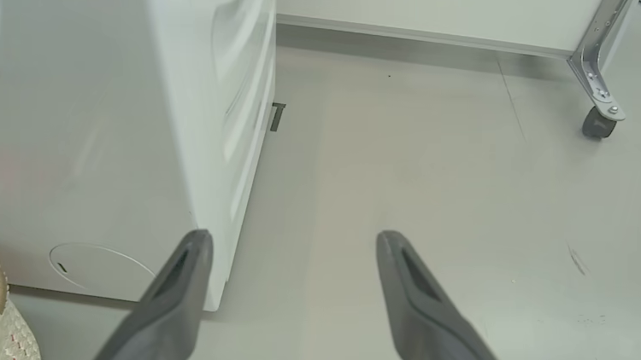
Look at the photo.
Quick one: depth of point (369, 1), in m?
Roughly 0.845 metres

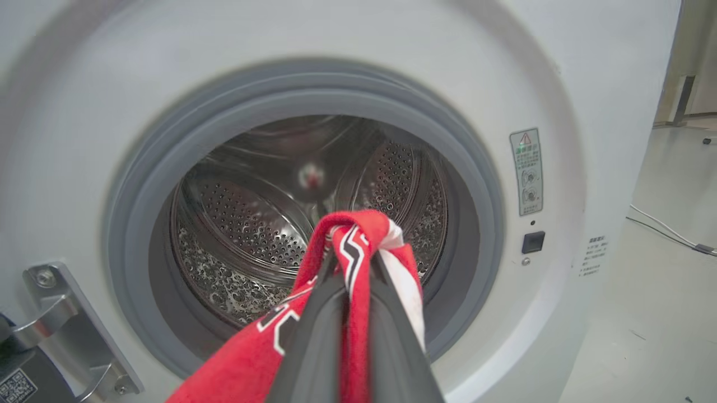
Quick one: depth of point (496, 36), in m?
Roughly 0.180 metres

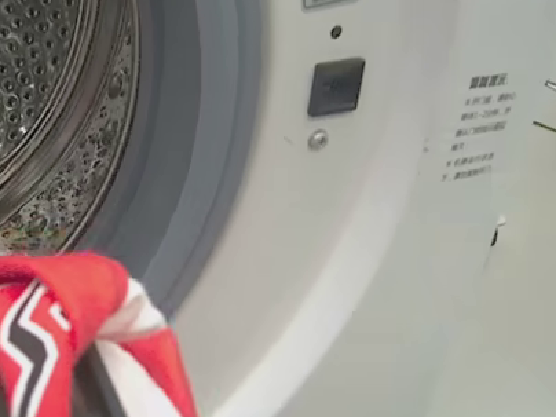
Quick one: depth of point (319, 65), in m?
Roughly 0.281 metres

